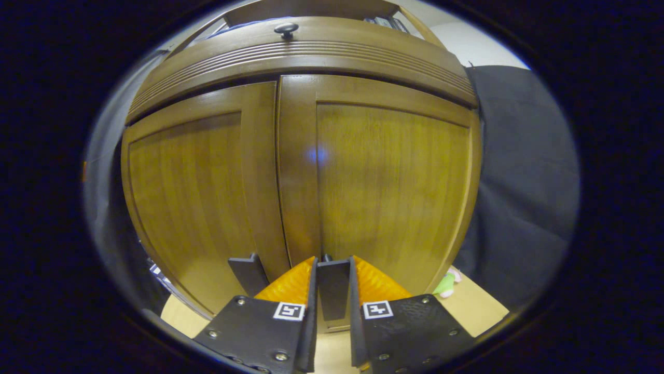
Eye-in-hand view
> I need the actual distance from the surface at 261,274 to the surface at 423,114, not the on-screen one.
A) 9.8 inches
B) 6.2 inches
A
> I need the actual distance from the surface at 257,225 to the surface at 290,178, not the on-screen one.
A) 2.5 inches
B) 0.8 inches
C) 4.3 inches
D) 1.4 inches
A
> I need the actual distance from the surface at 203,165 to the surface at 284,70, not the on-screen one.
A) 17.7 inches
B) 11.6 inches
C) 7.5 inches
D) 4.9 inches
D
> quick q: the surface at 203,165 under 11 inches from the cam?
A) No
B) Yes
B
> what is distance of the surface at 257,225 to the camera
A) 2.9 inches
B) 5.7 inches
B
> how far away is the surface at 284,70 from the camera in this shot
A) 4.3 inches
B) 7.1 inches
A
